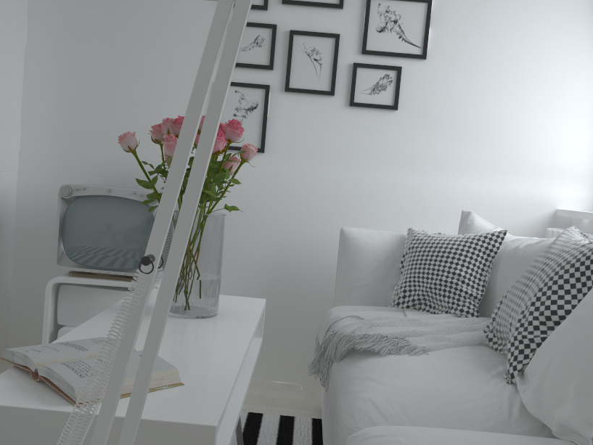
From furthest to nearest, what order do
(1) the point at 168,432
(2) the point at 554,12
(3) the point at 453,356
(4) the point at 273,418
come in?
(2) the point at 554,12 → (4) the point at 273,418 → (3) the point at 453,356 → (1) the point at 168,432

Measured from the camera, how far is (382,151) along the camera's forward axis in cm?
293

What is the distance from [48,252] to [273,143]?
1.16 metres

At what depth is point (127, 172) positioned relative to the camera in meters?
2.96

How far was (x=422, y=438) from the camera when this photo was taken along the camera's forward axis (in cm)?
130

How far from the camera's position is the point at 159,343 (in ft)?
1.36

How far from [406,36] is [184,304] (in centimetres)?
169

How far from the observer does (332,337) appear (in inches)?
84.9

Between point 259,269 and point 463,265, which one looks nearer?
point 463,265

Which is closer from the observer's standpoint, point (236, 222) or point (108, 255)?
point (108, 255)

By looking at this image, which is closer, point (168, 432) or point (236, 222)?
point (168, 432)

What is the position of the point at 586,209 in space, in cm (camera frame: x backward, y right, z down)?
(-293, 132, -6)

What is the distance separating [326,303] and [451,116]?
1.02 meters

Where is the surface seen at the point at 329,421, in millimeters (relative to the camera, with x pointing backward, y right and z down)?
(-1888, 98, 584)

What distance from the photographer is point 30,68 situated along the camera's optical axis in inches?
116

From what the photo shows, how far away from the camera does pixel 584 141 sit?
2.91 meters

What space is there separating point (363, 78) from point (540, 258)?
4.19ft

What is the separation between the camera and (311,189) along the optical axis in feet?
9.68

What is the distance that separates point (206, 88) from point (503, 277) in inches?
82.7

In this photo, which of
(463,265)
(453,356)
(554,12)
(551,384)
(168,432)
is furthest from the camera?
(554,12)

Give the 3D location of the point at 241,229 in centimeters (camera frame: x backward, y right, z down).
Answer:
(-297, -25, 3)

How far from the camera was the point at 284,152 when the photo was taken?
2.94 m

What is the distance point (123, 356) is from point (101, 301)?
2320 mm
